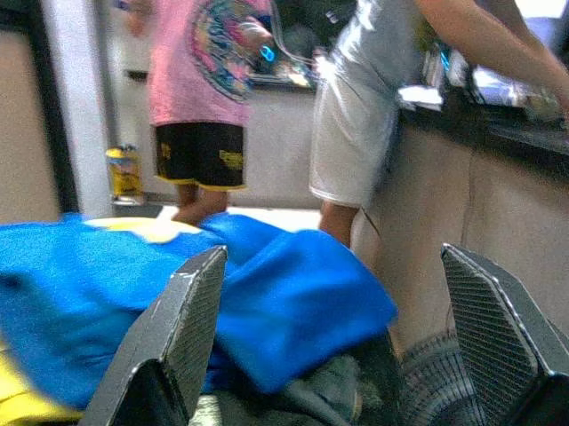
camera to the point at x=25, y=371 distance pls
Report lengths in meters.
0.199 meters.

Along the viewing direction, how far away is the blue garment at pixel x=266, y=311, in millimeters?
231 millimeters.

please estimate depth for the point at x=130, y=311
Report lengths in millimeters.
193 millimeters.

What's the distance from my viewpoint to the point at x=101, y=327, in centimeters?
19.3 centimeters.

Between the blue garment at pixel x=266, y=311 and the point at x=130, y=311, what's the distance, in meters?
0.080 meters.

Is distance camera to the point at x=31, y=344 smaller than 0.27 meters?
Yes.

